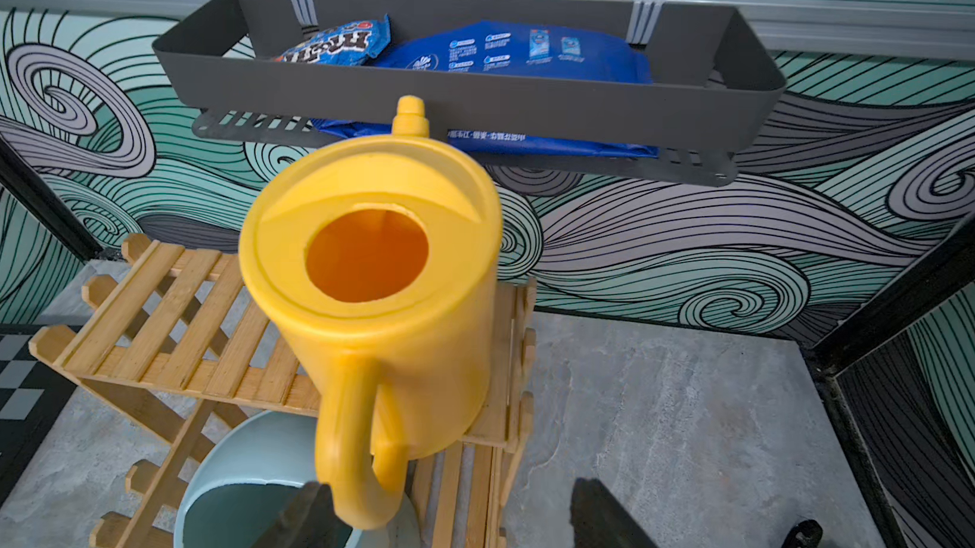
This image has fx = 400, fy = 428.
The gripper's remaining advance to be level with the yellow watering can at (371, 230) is 9 cm.
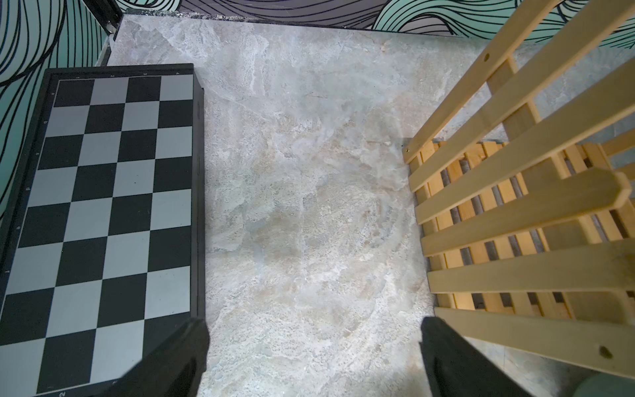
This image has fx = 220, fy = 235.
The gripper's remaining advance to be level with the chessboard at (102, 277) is 8 cm.
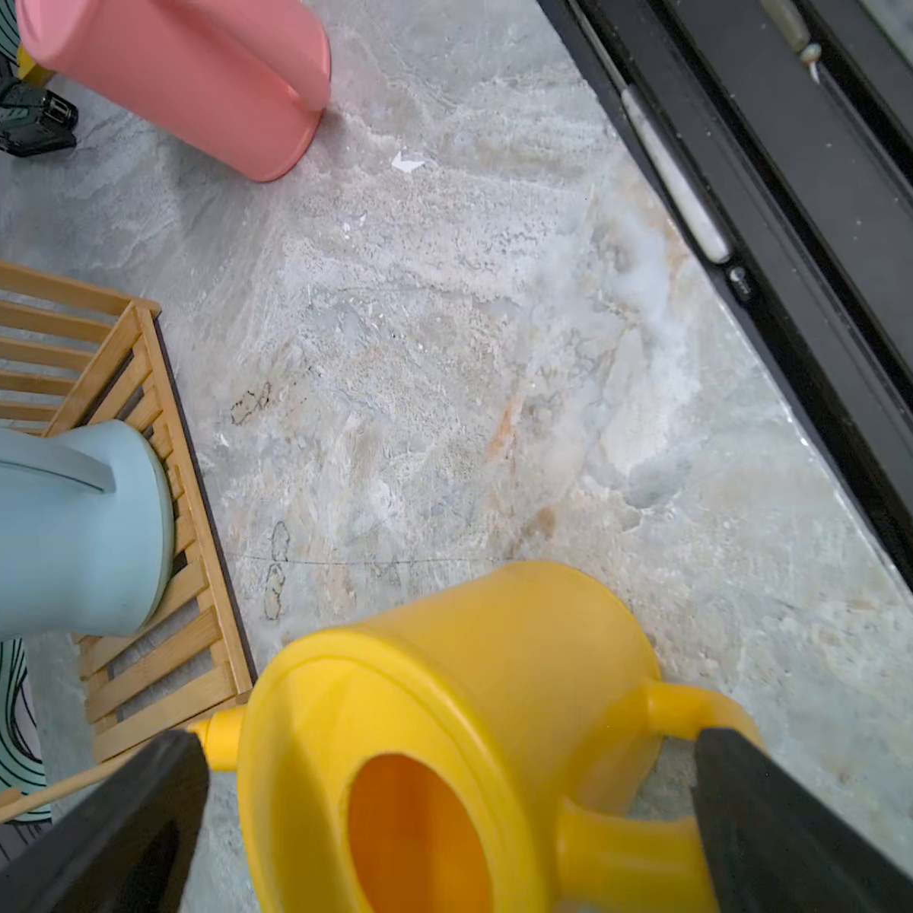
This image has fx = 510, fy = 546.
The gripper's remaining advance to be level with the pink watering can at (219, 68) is 24 cm.
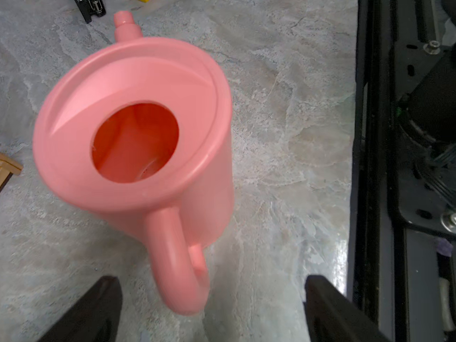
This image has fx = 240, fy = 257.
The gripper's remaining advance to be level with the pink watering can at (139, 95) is 5 cm.
